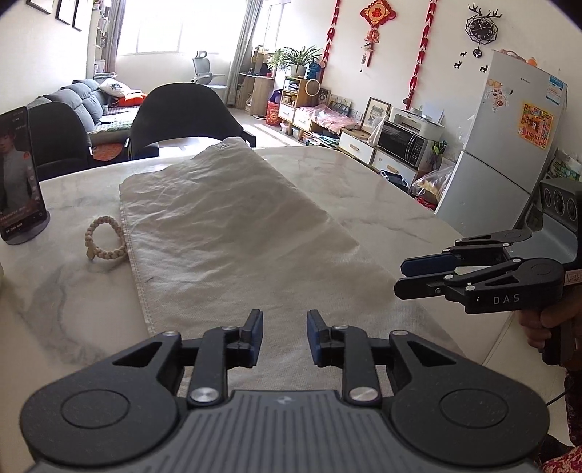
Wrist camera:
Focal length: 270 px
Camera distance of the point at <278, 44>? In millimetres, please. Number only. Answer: 3533
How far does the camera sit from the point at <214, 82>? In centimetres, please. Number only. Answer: 420
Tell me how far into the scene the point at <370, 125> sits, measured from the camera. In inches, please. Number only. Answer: 101
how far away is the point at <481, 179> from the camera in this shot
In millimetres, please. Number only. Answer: 1301
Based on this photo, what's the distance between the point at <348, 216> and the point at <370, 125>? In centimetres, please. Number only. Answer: 263
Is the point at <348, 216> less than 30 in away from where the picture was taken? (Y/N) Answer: Y
